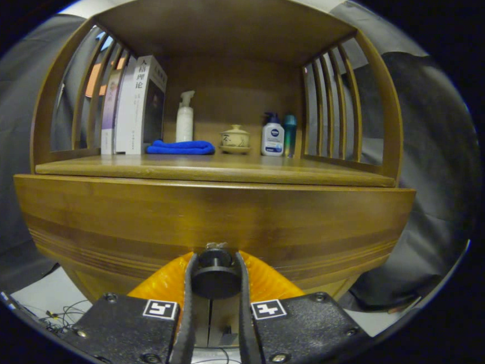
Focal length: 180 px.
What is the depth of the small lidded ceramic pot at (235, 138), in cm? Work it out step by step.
Real span ≈ 6.9 cm
Opposite edges: (221, 138), (249, 140)
Apparent span = √((249 - 221)² + (140 - 138)²) = 28 px
Distance = focal length × real span / apparent span = 180 × 6.9 / 28 = 44.4 cm
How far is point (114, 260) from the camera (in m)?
0.15
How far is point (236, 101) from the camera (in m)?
0.46
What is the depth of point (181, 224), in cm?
14.5
